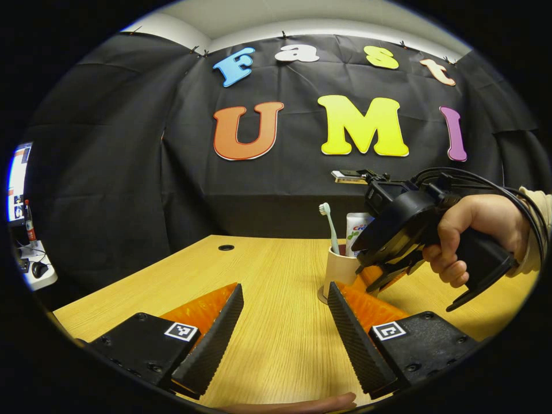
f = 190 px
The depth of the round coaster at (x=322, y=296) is 271 millimeters.
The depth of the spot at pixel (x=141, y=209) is 547 millimeters.
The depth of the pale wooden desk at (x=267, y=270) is 395 millimeters.
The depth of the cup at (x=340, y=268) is 240 millimeters.
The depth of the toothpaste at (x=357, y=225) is 225 millimeters.
